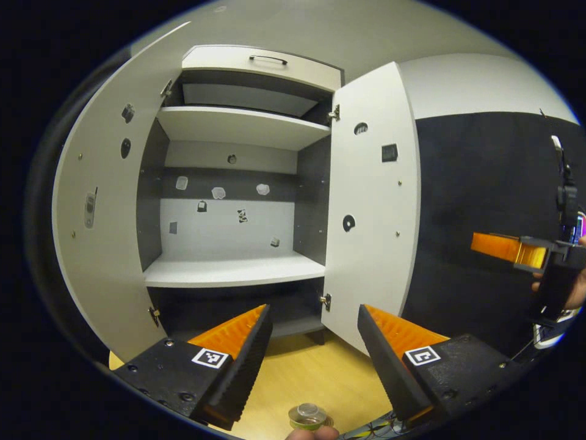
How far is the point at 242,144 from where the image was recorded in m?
0.64

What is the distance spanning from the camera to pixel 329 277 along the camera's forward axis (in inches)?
18.79

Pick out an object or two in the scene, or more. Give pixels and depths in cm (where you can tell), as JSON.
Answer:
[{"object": "white cabinet", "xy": [229, 269], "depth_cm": 48.3}, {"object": "clear bottle", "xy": [307, 415]}]

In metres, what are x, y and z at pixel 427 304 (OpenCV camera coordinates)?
(0.775, 0.569, 0.843)

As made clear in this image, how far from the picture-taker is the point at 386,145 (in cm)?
31.5

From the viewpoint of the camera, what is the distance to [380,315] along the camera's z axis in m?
0.11

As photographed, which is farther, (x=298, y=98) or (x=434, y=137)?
(x=434, y=137)

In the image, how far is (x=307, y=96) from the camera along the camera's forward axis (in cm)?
51.7

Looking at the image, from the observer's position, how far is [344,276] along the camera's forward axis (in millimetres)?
424

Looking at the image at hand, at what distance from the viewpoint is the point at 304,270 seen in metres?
0.50

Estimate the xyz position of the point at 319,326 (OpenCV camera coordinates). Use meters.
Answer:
(0.070, 0.352, 0.491)

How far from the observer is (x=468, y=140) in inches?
30.43

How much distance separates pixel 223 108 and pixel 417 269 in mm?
1123

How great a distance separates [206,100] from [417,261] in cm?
125.2

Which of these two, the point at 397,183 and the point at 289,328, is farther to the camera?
the point at 289,328

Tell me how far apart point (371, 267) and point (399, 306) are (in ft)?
0.35

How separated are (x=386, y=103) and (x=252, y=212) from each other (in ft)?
1.83

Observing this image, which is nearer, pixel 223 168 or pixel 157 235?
pixel 157 235
